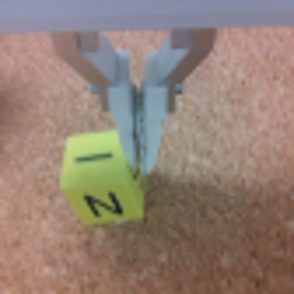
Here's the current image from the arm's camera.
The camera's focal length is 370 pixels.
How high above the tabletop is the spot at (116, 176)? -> 1.4 inches
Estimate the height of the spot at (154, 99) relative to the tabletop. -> 1.2 inches
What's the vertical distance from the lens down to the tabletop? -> 6.7 inches
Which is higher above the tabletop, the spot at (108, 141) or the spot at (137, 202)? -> The spot at (108, 141)
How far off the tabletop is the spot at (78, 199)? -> 1.0 inches
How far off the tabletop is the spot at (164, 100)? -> 1.1 inches
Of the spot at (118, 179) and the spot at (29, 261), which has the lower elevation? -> The spot at (29, 261)
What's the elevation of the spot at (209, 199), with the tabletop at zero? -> 0.0 inches
